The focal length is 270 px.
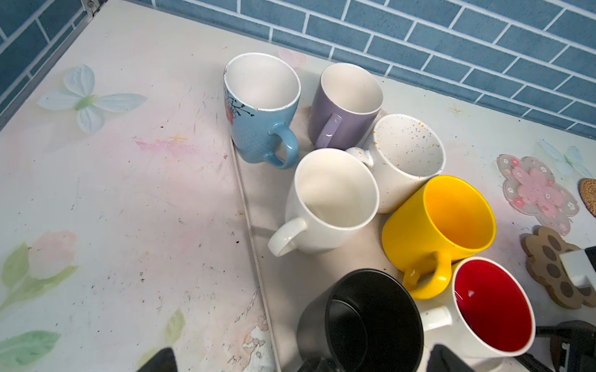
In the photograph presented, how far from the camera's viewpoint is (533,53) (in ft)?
1.668

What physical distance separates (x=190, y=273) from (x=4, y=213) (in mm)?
195

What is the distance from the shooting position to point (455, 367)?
7.6 centimetres

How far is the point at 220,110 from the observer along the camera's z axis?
0.401 meters

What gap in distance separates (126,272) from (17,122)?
0.230 m

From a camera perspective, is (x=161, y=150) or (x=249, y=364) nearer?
(x=249, y=364)

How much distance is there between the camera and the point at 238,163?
0.360 m

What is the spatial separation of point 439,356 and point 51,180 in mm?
391

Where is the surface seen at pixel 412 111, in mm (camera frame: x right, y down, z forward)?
(214, -129, 500)

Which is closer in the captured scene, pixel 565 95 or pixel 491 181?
pixel 491 181

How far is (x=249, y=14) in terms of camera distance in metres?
0.513

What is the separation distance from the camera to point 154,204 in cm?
31.0

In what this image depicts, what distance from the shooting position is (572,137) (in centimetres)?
58.6

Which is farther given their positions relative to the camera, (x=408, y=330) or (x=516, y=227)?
(x=516, y=227)

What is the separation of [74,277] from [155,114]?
0.690 feet

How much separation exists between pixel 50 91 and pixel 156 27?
189 mm

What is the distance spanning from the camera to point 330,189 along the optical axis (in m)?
0.316

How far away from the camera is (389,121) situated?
0.345 metres

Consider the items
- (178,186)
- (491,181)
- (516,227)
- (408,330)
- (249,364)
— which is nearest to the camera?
(408,330)

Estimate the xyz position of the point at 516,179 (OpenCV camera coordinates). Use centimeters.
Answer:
(39.0, -1.0, 46.9)

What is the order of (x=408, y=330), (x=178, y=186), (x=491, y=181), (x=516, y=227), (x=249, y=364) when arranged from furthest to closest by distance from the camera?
1. (x=491, y=181)
2. (x=516, y=227)
3. (x=178, y=186)
4. (x=249, y=364)
5. (x=408, y=330)

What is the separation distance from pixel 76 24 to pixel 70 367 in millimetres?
530

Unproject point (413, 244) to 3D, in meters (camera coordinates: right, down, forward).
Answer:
(0.128, 0.062, 0.291)
